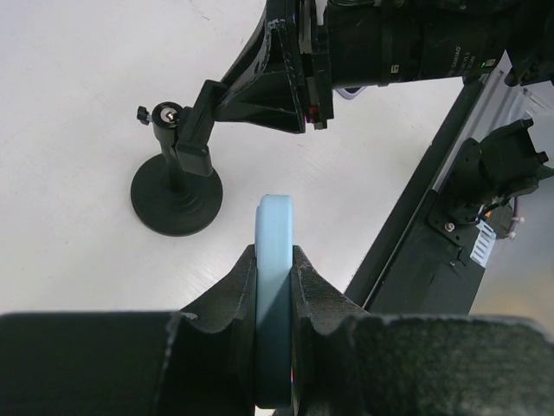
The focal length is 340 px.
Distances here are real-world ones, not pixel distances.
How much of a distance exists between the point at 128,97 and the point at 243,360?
0.474m

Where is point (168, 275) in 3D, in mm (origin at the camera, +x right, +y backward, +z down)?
(-131, -400, 73)

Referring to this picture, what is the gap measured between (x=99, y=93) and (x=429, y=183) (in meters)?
0.504

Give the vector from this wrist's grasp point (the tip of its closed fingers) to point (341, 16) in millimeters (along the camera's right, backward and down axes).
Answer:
(40, -56, -138)

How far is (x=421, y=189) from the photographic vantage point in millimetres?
534

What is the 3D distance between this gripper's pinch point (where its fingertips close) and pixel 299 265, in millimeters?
35

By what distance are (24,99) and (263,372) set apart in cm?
48.9

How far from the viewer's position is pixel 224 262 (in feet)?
1.381

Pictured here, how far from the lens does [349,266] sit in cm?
46.1

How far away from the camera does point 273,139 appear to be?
0.493m

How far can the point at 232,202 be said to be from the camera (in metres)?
0.448

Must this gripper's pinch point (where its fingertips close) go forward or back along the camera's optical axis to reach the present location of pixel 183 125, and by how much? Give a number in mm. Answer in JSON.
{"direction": "forward", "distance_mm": 113}

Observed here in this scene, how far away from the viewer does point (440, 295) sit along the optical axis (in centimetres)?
47.3

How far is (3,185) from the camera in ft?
1.266

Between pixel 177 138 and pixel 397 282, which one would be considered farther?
pixel 397 282

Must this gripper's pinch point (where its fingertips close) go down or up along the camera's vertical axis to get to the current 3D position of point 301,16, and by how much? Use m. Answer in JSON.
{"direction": "up", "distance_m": 0.129}

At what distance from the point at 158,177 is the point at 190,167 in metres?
0.174

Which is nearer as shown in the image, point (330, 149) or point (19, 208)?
point (19, 208)

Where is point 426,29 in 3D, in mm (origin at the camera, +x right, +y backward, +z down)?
(88, -200, -109)

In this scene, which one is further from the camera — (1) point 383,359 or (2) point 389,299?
(2) point 389,299

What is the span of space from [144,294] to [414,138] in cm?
47.0

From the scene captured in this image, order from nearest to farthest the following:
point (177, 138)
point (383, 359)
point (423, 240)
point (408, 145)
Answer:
point (383, 359) → point (177, 138) → point (423, 240) → point (408, 145)

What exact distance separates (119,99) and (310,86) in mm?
337

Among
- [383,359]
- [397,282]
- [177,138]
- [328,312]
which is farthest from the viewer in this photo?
[397,282]

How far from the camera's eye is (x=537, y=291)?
52.5cm

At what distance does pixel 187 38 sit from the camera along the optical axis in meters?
0.513

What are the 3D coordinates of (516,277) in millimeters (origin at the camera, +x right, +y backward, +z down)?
(369, -523, 100)
